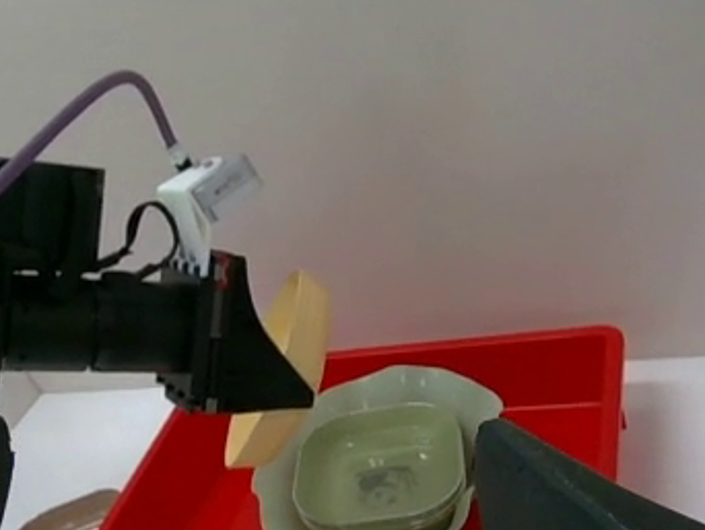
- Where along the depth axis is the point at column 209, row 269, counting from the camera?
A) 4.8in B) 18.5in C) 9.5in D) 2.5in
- B
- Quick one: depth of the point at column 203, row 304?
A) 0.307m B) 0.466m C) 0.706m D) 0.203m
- B
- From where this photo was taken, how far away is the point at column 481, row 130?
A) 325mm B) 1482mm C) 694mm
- C
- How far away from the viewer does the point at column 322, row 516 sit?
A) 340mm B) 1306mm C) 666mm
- C
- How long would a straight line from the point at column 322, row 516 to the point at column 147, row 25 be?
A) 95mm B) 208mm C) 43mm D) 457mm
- D
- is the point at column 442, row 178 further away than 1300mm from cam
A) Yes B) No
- B
